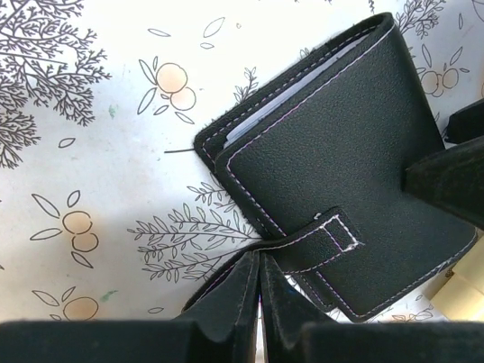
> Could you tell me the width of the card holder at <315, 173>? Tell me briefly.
Approximately 78 millimeters.
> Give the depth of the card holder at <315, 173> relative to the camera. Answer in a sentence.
I'd say 126 millimeters.
